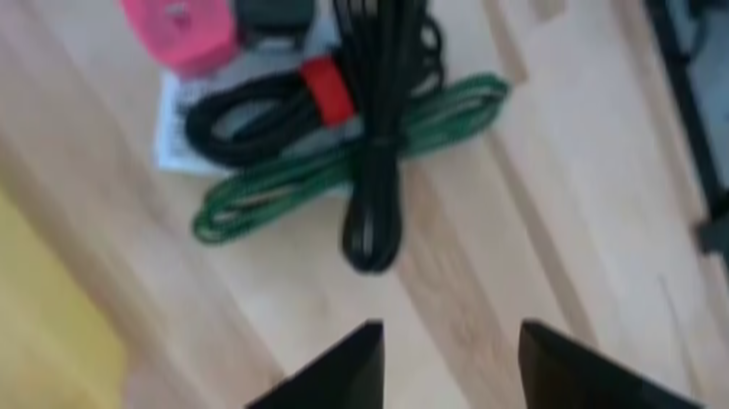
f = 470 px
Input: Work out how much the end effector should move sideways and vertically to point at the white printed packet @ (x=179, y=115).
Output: 11.5 centimeters left / 4.5 centimeters up.
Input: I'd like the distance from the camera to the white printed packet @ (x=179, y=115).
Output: Approximately 20.8 centimeters.
